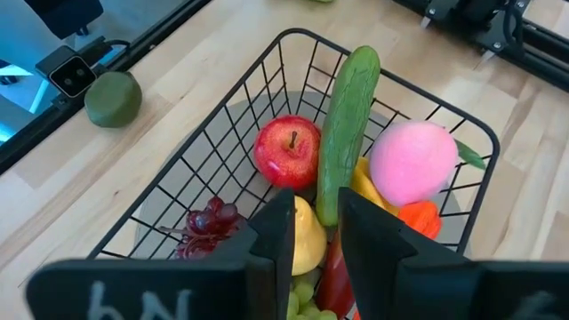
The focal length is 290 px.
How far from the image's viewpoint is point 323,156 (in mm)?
268

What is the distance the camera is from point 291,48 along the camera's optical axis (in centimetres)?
43.4

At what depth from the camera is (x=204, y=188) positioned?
0.310 metres

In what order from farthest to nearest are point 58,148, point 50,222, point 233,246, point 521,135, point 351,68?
point 521,135 → point 58,148 → point 50,222 → point 351,68 → point 233,246

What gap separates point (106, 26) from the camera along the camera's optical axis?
1.545 metres

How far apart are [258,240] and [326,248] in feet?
0.773

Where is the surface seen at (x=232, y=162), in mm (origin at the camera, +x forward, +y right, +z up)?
(357, -63, -4)

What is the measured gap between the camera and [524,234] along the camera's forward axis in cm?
34.1

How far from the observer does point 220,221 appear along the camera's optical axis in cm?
26.0

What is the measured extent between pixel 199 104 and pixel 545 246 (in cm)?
46.7

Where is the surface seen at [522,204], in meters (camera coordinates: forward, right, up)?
(0.355, 0.303, -0.058)

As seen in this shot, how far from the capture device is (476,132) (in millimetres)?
392

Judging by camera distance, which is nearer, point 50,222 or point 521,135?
point 50,222

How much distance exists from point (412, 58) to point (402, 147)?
0.259 metres

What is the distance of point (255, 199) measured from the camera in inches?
13.43

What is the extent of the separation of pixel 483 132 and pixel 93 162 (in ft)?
1.697

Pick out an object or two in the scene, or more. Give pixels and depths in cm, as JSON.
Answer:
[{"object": "red apple", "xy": [289, 150], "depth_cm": 29.1}]

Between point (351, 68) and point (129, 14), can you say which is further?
point (129, 14)
